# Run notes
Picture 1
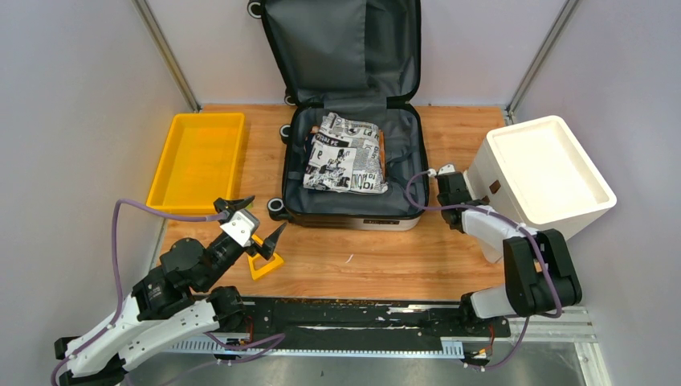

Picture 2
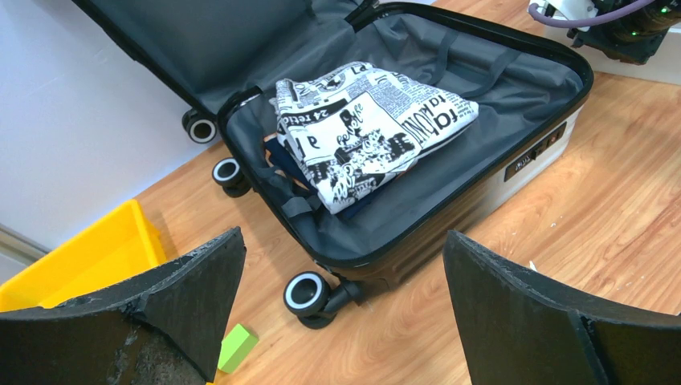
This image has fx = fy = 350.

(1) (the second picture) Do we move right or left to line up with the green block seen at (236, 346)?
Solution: left
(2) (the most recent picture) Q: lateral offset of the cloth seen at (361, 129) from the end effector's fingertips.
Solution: right: 2.1cm
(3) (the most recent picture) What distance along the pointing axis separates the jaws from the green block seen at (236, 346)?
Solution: 3.9cm
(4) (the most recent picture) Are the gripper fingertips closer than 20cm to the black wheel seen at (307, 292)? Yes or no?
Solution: no
